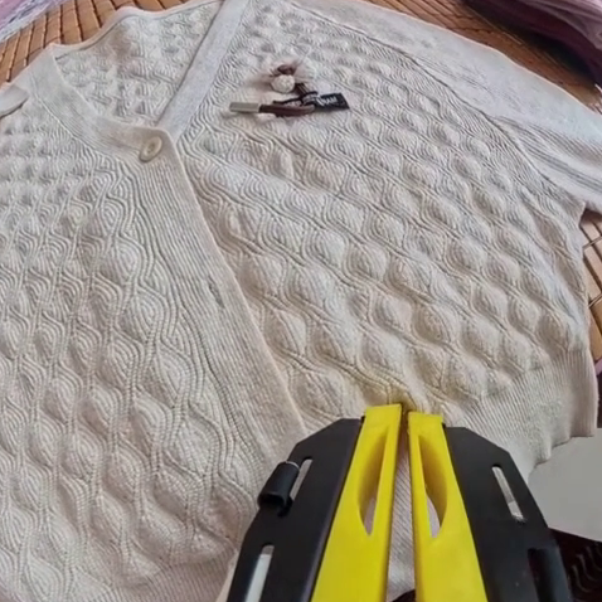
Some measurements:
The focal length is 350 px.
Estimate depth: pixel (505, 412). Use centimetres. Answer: 16.1cm
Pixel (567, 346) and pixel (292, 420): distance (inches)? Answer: 6.6in
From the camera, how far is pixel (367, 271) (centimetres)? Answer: 18.7cm
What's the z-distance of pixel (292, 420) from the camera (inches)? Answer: 6.0in
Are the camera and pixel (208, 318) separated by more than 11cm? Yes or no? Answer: yes
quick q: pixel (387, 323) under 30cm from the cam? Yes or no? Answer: yes
